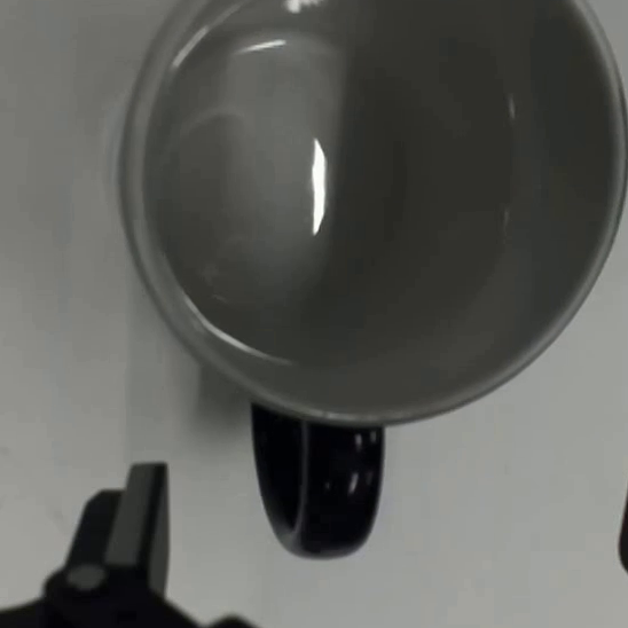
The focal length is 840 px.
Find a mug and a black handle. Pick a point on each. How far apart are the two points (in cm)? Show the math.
Mug: pixel (377, 135), depth ~ 22.4 cm
Black handle: pixel (321, 462), depth ~ 18.5 cm
Gap across the image ~ 8.6 cm
Depth gap = 22.4 - 18.5 = 3.9 cm
Total distance = sqrt(gap across the image**2 + depth gap**2) = sqrt(8.6**2 + 3.9**2) = 9.4 cm
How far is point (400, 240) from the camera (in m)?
0.222
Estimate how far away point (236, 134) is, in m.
0.226
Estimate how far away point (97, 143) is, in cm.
22.5
